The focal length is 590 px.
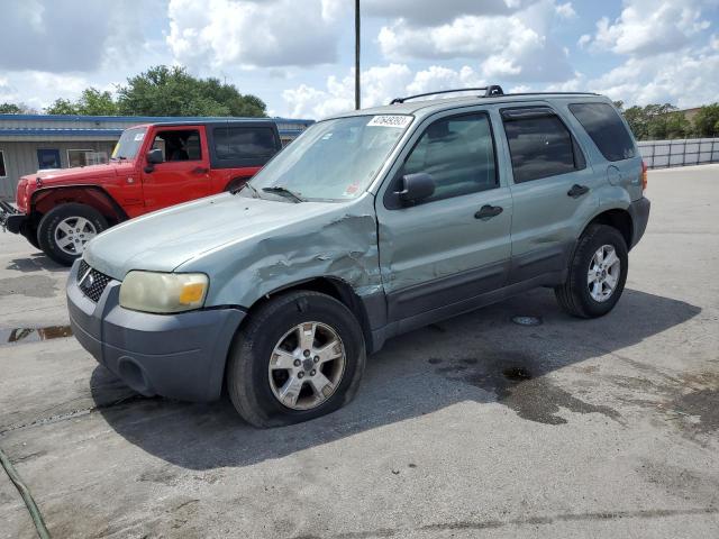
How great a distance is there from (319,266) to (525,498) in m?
1.56

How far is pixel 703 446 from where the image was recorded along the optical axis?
9.93 ft

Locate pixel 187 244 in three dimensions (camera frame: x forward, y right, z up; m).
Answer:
(3.17, -0.92, 0.13)

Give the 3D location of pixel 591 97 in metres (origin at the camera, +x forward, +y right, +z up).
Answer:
(5.11, 2.00, 1.48)

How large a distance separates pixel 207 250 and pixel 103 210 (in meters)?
6.07

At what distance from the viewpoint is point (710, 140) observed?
36438mm

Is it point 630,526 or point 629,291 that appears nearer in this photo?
point 630,526

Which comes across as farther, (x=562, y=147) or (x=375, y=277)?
(x=562, y=147)

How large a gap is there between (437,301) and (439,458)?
47.3 inches

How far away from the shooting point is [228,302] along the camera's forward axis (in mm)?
2977

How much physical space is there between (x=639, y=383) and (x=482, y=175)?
67.0 inches

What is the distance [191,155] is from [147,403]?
600cm

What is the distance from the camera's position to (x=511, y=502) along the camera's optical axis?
2.59m

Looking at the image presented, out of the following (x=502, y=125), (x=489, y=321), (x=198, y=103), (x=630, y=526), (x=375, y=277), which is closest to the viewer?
(x=630, y=526)

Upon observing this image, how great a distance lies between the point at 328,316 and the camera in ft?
10.8

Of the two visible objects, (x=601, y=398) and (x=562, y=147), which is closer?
(x=601, y=398)

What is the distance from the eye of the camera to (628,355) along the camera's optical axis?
169 inches

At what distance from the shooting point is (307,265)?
3.26m

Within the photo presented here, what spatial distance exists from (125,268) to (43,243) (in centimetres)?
563

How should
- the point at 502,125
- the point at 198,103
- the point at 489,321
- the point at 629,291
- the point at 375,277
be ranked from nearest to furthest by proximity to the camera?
the point at 375,277, the point at 502,125, the point at 489,321, the point at 629,291, the point at 198,103

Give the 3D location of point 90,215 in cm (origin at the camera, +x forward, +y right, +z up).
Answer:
(819, -371, 75)

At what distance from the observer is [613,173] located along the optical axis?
493cm

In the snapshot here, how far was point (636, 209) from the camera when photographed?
516 centimetres
